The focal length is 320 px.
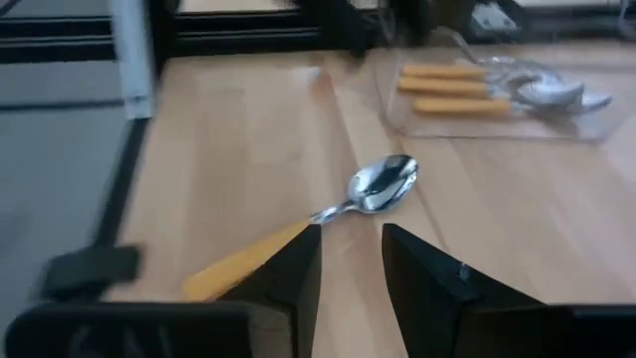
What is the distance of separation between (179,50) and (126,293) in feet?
0.910

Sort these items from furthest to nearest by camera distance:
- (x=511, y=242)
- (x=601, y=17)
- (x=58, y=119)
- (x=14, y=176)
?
(x=601, y=17) → (x=58, y=119) → (x=14, y=176) → (x=511, y=242)

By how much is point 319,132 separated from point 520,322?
26.1 centimetres

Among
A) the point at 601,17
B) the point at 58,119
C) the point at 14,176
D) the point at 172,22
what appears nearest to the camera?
the point at 14,176

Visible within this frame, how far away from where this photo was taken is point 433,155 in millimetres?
280

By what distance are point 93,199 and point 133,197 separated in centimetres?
2.9

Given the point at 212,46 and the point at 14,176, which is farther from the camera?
the point at 212,46

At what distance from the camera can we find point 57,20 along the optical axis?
0.378 meters

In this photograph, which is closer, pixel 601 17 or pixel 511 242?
pixel 511 242

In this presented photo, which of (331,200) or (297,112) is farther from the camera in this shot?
(297,112)

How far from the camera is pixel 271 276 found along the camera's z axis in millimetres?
67

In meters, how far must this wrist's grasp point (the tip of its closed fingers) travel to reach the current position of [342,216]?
0.129

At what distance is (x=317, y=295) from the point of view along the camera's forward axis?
0.296 feet

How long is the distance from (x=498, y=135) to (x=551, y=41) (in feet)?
0.737

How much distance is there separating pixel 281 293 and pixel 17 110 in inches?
15.13

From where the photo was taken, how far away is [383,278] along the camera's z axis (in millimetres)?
208

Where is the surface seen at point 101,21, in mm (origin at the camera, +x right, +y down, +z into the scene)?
(-263, -188, 378)

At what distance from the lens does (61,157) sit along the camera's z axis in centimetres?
26.7

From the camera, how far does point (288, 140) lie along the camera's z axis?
0.287 m

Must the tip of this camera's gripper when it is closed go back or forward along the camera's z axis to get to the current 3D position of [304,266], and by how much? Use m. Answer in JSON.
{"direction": "back", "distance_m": 0.036}

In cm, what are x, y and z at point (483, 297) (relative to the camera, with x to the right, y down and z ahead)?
(3.0, 2.2, 5.9)

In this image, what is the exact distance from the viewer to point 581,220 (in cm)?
24.0

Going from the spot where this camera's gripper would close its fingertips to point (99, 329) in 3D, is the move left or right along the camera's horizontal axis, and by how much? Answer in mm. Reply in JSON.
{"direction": "left", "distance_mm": 35}

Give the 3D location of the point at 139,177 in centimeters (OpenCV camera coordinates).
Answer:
(-14.7, -0.1, 25.6)

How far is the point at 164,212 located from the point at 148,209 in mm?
13

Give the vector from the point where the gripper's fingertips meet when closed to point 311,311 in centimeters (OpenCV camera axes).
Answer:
(-1.3, 1.4, -3.0)

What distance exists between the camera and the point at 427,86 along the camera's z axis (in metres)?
0.336
